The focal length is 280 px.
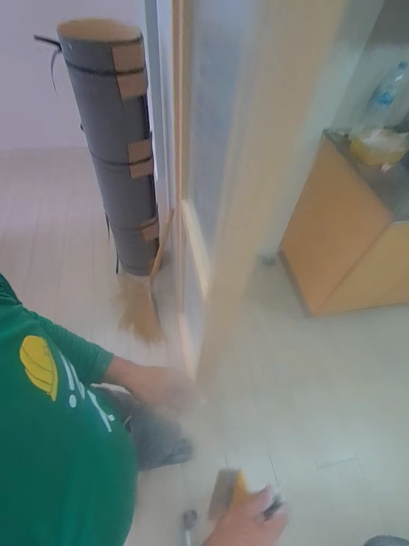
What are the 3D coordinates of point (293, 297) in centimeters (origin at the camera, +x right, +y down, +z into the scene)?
(46.4, 12.5, 145.1)

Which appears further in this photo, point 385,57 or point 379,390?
point 379,390

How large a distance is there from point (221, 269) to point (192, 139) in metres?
0.614

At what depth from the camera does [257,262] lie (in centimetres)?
134.1

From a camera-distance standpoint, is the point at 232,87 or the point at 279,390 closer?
the point at 232,87

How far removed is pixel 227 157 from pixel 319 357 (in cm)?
111.3

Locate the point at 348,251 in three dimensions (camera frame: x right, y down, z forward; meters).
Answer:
(0.642, -0.097, 1.241)

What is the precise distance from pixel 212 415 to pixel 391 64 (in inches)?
63.53

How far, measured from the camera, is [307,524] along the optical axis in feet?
3.629

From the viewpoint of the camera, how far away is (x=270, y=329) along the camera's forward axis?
1414 mm

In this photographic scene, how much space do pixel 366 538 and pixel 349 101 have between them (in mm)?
1767

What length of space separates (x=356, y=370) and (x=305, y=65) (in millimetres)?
1474

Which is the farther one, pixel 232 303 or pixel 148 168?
pixel 232 303

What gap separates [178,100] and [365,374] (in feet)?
5.156

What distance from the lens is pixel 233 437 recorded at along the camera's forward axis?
127.9 cm

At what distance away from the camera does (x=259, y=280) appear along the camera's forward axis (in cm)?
138.1

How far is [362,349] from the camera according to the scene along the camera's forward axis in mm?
1547

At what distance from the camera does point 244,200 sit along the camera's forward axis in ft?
3.639

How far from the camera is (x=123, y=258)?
157.9 cm

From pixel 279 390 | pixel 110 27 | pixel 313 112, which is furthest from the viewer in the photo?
pixel 279 390

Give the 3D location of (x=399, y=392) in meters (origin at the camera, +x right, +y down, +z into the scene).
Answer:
(1.040, 0.636, 1.484)

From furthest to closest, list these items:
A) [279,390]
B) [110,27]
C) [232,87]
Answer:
[279,390], [110,27], [232,87]

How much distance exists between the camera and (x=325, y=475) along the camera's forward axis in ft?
3.909
